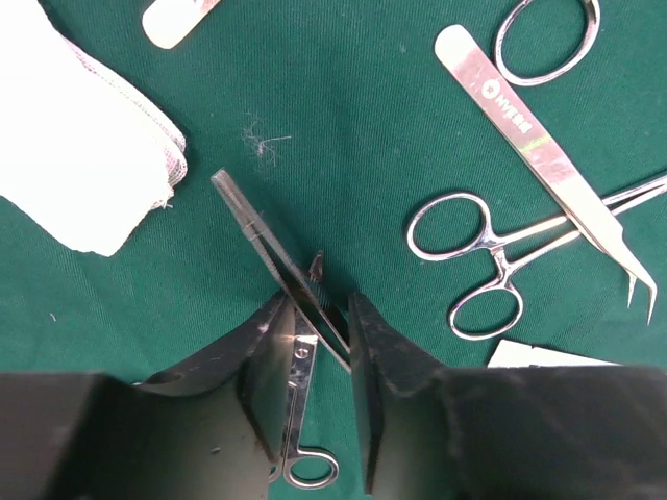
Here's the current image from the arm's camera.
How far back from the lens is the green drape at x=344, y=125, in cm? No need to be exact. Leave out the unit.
12
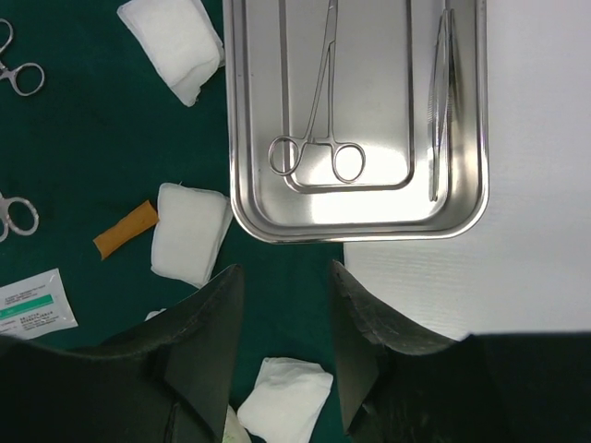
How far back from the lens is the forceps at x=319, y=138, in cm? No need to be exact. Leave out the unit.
26
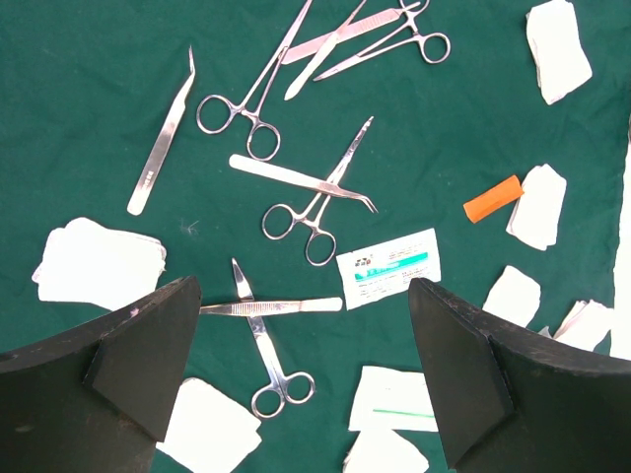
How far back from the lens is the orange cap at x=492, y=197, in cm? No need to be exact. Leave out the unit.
35
